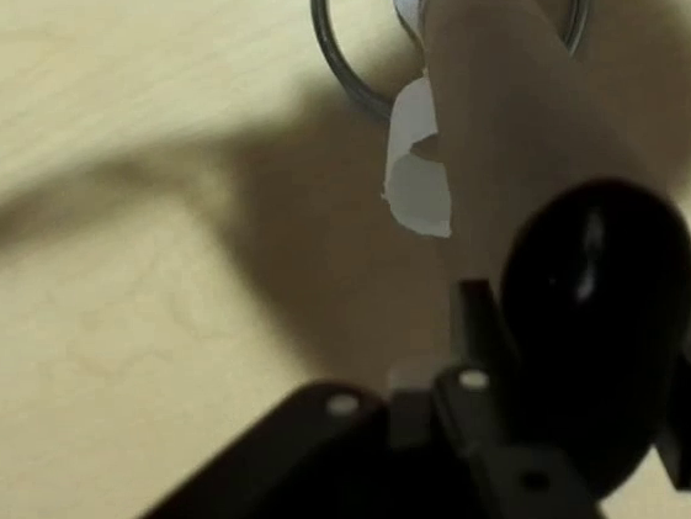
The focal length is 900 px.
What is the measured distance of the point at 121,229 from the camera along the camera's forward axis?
1.602ft

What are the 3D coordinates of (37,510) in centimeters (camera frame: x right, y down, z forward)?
(-18.7, 15.3, 56.5)

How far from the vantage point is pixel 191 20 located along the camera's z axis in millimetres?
443

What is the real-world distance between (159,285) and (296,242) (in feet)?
0.261

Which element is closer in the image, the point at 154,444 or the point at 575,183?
the point at 575,183

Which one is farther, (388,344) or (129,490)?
(129,490)

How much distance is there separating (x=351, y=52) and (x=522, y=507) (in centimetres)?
37.7

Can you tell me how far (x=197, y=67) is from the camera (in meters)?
0.452

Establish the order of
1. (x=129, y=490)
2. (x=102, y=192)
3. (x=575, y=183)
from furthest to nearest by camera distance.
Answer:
(x=129, y=490) > (x=102, y=192) > (x=575, y=183)

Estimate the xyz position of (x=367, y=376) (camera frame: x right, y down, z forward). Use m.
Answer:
(0.013, 0.068, 0.526)

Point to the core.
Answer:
(508, 104)

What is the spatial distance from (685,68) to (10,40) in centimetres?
33.6

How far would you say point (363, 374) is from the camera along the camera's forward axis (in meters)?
0.525

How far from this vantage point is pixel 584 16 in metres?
0.431

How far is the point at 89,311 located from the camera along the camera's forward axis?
1.669ft

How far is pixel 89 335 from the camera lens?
0.515 metres

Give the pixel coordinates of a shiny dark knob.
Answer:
(596, 254)

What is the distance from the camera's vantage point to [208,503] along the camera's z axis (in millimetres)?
102
